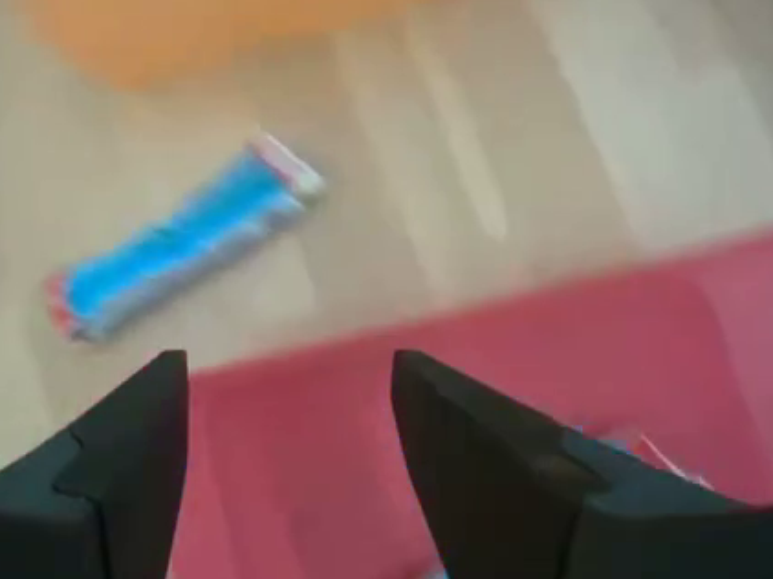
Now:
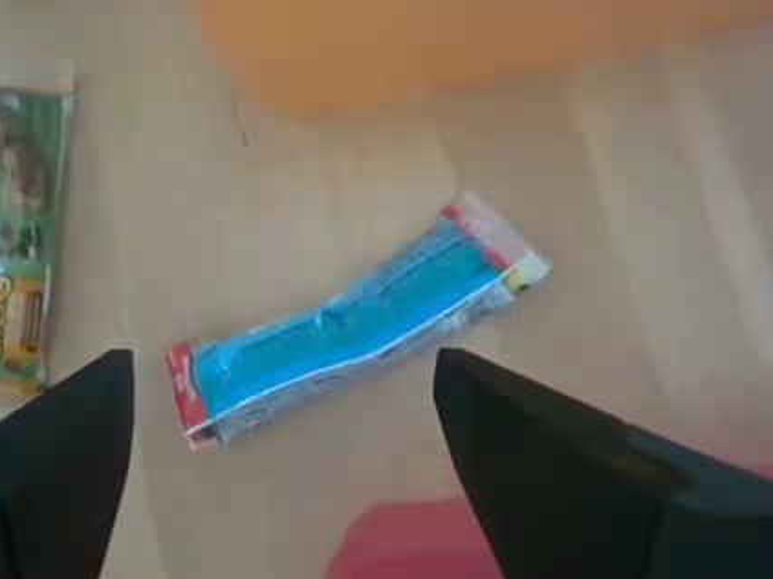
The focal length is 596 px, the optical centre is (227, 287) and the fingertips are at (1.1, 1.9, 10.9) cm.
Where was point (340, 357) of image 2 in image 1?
[176, 265]
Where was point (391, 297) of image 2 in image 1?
[211, 216]
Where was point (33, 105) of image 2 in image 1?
out of view
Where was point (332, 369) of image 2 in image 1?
[171, 274]
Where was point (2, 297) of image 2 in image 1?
out of view
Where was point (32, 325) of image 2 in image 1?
out of view
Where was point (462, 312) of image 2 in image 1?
[264, 223]
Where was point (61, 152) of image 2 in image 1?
out of view
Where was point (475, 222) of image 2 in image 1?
[269, 152]
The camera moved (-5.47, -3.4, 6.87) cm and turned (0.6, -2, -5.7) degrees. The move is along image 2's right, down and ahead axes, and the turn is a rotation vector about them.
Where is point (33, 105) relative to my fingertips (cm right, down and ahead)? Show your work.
Same point in image 1: out of view, so can't triangulate
Depth ≈ 23.9 cm
Right of the camera = (x - centre x) · depth / focal length = (33 - 227) · 23.9 / 596 = -7.8 cm
Down from the camera = (y - centre y) · depth / focal length = (105 - 287) · 23.9 / 596 = -7.3 cm
From the fingertips = (right, down, depth) - fingertips = (-7.8, -7.3, 23.9) - (1.1, 1.9, 10.9) = (-8.9, -9.2, 13.0) cm
Between the fingers? no
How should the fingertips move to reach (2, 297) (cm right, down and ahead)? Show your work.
Same point in image 1: out of view, so can't triangulate
Depth ≈ 22.6 cm
Right of the camera = (x - centre x) · depth / focal length = (2 - 227) · 22.6 / 596 = -8.5 cm
Down from the camera = (y - centre y) · depth / focal length = (297 - 287) · 22.6 / 596 = 0.4 cm
From the fingertips = (right, down, depth) - fingertips = (-8.5, 0.4, 22.6) - (1.1, 1.9, 10.9) = (-9.6, -1.5, 11.7) cm
Between the fingers? no
